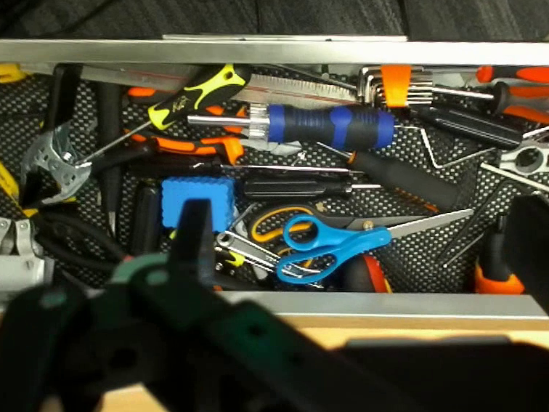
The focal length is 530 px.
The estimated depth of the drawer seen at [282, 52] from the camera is 45.9 cm.
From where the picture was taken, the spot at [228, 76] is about 48.4 cm away.
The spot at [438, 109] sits 49.2 cm from the camera.
